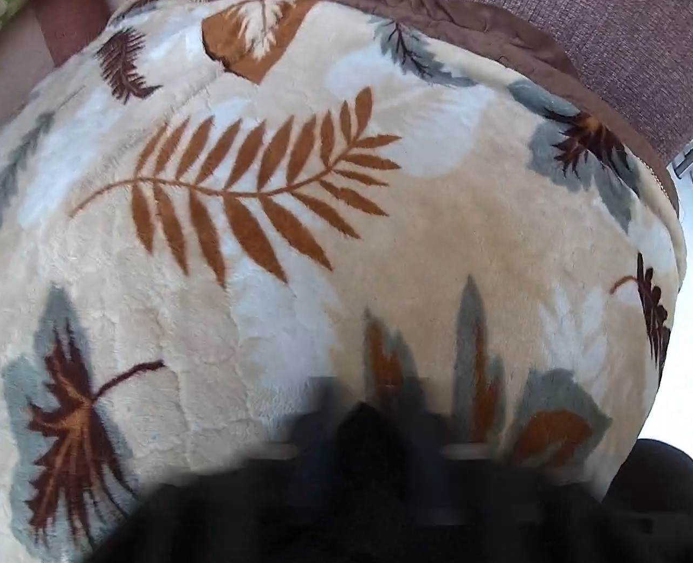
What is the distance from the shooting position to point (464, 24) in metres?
0.24

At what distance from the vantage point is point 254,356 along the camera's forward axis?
0.14 metres

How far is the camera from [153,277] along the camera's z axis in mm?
146

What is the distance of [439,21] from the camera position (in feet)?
0.81

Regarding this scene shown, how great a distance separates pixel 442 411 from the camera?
0.429ft

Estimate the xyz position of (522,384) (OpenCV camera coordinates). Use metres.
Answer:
(0.083, 0.049, 0.137)

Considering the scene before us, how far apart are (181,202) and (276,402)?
4.66 inches

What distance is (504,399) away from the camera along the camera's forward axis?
0.440 ft

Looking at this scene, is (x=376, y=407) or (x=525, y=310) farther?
(x=525, y=310)

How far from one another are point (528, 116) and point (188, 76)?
0.27 m

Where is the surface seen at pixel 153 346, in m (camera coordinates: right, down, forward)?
(-0.089, 0.028, 0.133)

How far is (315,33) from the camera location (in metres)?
0.22

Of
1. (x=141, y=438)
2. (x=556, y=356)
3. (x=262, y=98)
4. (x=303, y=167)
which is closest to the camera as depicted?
(x=141, y=438)

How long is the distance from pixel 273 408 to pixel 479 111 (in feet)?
0.78

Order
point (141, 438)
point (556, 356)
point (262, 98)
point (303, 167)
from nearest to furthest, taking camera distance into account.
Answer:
point (141, 438) < point (556, 356) < point (303, 167) < point (262, 98)

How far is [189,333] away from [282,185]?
91mm

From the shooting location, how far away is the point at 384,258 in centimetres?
16.1

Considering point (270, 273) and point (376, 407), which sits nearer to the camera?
point (376, 407)

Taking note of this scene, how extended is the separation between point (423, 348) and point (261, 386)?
0.237 feet

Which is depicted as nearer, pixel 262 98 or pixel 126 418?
pixel 126 418

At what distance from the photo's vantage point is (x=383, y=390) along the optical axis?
0.13 meters

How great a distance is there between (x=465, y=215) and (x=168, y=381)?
0.566ft

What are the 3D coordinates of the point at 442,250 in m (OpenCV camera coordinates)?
(0.049, -0.016, 0.165)
